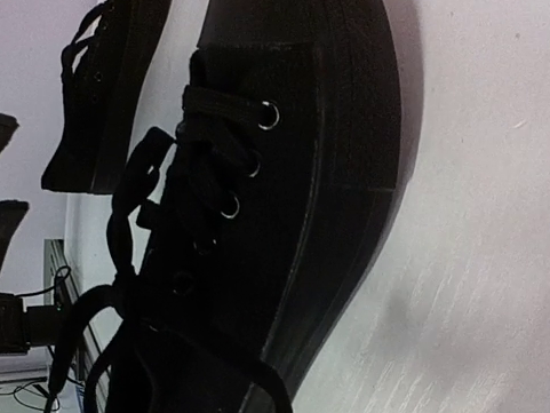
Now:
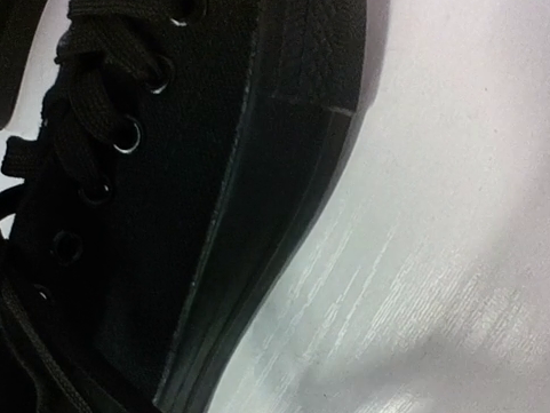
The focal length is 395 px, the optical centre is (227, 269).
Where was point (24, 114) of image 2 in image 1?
hidden
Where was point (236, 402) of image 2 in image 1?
[311, 401]
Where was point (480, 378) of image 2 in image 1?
[481, 360]
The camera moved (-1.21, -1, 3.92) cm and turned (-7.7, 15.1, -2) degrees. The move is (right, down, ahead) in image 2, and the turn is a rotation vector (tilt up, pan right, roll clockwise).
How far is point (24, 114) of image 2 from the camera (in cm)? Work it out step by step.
Match in image 1: hidden, so can't triangulate
Depth by eye ≈ 24.6 cm
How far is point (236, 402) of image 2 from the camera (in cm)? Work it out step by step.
Match in image 1: (311, 401)
Lens distortion: too large to triangulate
Depth by eye ≈ 12.5 cm
